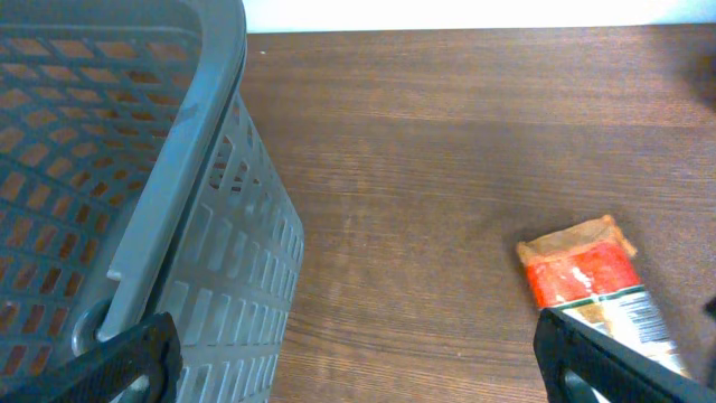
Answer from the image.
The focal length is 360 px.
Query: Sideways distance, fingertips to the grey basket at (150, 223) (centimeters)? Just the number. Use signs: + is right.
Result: -6.8
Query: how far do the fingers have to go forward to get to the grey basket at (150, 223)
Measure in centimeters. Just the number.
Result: 3.3
